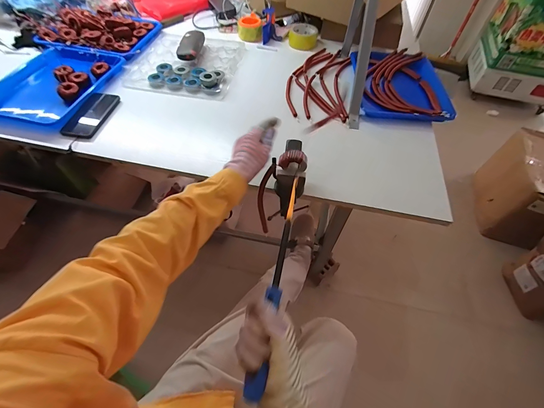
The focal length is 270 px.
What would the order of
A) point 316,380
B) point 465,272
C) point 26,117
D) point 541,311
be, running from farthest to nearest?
point 465,272
point 541,311
point 26,117
point 316,380

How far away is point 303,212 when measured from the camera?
104.9cm

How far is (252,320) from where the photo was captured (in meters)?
0.35

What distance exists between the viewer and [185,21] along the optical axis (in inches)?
39.67

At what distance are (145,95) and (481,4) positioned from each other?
8.268 feet

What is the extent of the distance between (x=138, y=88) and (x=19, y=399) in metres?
0.78

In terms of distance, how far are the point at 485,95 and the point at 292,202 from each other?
2.20 m

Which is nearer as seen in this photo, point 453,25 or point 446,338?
point 446,338

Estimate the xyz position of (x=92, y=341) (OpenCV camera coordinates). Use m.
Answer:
(-0.155, 0.119, 0.233)

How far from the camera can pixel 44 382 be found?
0.19 meters

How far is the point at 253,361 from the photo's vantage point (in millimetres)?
333

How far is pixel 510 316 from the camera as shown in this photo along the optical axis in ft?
3.71

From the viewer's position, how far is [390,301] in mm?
1465

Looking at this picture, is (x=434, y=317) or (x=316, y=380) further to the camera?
(x=434, y=317)

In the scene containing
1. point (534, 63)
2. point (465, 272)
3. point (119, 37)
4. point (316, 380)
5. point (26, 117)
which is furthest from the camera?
point (534, 63)

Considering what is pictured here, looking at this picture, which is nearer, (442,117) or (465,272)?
(442,117)

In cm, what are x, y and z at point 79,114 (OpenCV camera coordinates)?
(-48.5, -22.6, 67.7)

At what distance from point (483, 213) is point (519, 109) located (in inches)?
42.75

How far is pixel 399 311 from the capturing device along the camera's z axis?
1439mm

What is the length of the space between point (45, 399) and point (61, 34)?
3.464 feet

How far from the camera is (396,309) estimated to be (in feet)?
4.75

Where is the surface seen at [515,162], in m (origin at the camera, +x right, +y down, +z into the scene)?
(1.103, -0.190, 1.221)

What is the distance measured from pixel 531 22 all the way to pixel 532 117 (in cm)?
60.9
